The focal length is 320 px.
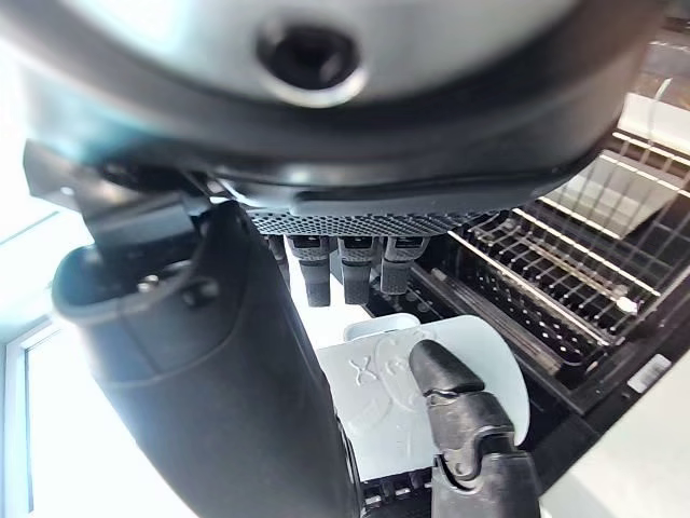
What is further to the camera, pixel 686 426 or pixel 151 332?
pixel 686 426

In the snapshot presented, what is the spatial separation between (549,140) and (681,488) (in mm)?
428

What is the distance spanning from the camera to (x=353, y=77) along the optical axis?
46mm

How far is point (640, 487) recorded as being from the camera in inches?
11.88

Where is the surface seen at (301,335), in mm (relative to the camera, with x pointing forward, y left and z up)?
(78, 10, -15)

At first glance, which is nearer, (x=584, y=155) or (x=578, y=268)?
(x=584, y=155)

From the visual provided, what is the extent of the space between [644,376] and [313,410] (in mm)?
438

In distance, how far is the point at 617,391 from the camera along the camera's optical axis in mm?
352

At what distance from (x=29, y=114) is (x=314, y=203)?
1.73 inches

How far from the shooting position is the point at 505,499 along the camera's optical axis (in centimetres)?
12.4

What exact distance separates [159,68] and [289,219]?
47 millimetres

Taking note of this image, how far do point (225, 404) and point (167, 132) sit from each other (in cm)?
4.8

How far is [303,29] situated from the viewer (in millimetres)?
42

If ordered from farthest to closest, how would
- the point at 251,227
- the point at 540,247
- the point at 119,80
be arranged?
the point at 540,247
the point at 251,227
the point at 119,80

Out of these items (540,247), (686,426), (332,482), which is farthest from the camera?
(540,247)

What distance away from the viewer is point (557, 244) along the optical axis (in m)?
0.50

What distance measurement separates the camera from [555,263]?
1.588ft

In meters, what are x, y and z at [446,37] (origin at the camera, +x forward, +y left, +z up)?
(0.043, -0.014, 0.031)

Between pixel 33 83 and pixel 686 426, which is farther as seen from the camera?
pixel 686 426

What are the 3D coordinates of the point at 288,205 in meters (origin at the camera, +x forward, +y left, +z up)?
(0.063, 0.011, 0.013)

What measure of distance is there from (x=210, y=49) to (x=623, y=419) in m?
0.46

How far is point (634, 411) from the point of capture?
1.102ft

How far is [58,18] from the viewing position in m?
0.04
